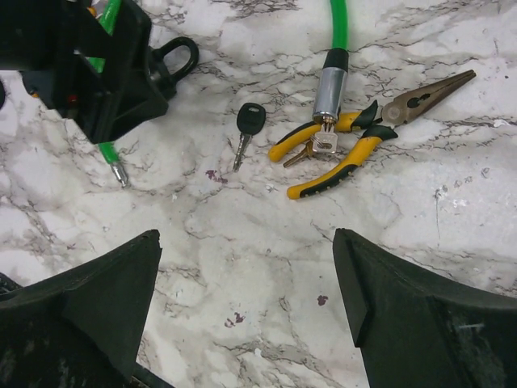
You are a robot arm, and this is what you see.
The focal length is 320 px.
(1) A tray lid slides in from the camera's right side. Which is hidden first: the silver cylinder near <333, 81> or the key near <252, 113>?
Solution: The silver cylinder
(2) As a shutter curtain closes across the frame starting from the right, which is hidden last, the silver cylinder near <333, 81> or the key near <252, 113>?
Solution: The key
